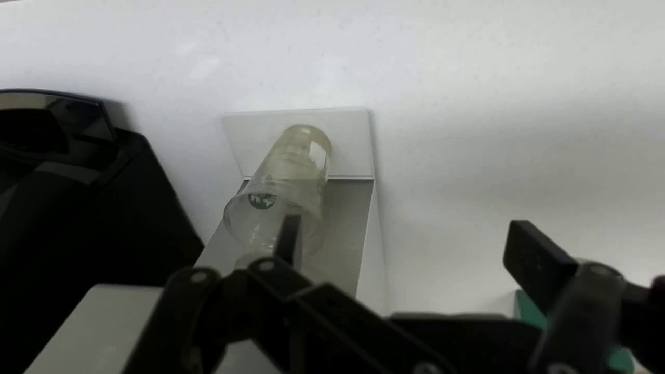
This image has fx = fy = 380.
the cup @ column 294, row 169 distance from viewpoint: 37 cm.
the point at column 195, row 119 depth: 50 cm.
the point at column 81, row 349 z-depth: 25 cm.
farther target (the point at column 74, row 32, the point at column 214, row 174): The point at column 214, row 174.
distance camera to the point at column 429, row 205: 52 cm.
